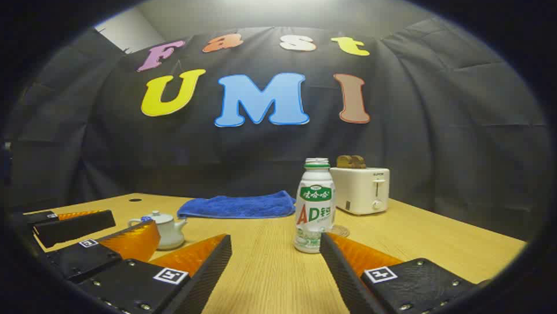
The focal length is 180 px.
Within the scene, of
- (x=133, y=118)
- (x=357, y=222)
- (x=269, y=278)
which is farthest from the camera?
(x=133, y=118)

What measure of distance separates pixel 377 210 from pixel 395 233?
0.123 meters

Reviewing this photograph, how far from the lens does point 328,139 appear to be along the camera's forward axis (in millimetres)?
630

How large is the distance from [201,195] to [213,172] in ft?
0.376

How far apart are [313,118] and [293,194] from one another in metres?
0.324

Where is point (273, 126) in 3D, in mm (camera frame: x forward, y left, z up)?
(622, 15, 125)

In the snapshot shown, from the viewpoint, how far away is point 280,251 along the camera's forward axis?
0.269 metres

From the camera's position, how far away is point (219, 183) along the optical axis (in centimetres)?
61.6

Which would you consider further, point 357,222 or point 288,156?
point 288,156

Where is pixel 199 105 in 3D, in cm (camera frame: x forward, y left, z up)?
(62.4, 31.0, 24.4)

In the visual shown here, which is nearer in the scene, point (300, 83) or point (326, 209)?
point (326, 209)

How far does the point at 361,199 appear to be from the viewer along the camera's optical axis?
1.338 feet

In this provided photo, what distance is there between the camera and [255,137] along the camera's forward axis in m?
0.620

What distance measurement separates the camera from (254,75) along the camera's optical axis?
0.626 metres

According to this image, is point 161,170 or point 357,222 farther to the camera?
point 161,170

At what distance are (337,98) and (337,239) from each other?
0.644 metres

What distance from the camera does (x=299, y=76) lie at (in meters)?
0.629

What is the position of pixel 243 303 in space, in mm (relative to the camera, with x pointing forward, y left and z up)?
(127, 36, -190)

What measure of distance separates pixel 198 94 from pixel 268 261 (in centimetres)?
70.1

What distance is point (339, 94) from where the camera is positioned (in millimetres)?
632

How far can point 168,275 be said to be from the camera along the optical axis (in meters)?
0.051

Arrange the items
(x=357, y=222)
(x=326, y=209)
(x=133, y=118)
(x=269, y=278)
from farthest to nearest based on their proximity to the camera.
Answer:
1. (x=133, y=118)
2. (x=357, y=222)
3. (x=326, y=209)
4. (x=269, y=278)

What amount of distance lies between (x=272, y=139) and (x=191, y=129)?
323 millimetres
